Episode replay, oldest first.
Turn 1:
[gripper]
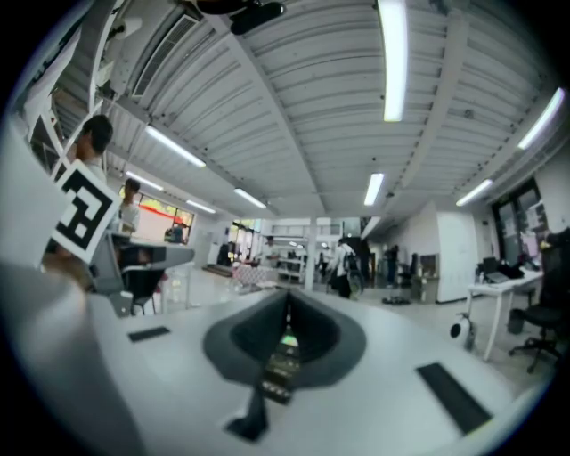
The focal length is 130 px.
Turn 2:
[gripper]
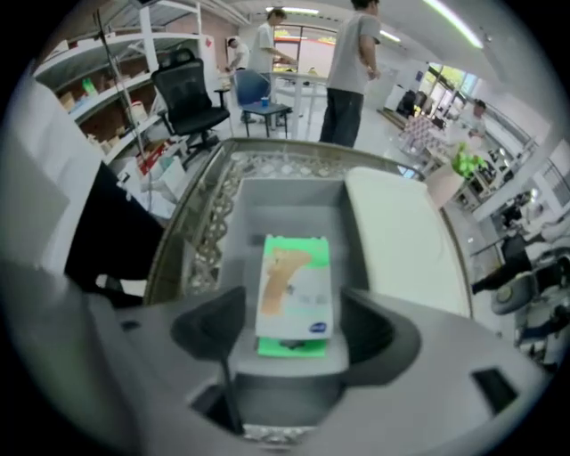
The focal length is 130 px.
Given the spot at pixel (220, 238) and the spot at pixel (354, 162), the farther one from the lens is the spot at pixel (354, 162).
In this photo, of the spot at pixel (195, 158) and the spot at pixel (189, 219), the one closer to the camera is the spot at pixel (189, 219).
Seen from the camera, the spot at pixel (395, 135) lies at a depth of 2.43 meters.
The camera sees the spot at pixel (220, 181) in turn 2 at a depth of 0.25 meters.
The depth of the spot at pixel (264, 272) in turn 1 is 3.02 meters.
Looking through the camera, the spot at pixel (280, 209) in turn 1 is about 5.32 meters away.
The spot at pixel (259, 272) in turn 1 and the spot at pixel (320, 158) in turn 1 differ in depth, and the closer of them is the spot at pixel (320, 158) in turn 1.
